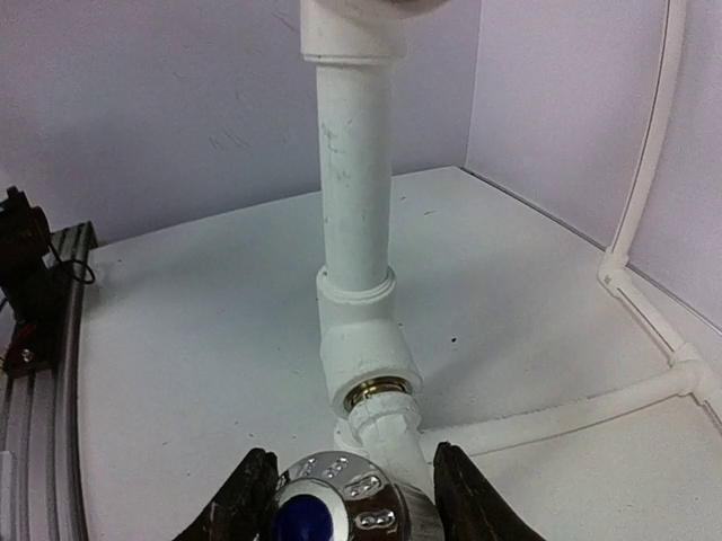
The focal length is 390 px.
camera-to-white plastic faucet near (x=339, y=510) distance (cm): 6.9
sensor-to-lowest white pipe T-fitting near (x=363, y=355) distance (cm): 14.6
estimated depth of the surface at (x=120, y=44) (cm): 40.8
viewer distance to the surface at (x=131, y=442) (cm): 26.9
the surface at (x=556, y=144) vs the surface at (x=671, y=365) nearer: surface at (x=671, y=365)
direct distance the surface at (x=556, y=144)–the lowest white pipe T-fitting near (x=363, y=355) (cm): 60.7
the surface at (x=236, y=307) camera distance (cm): 41.5
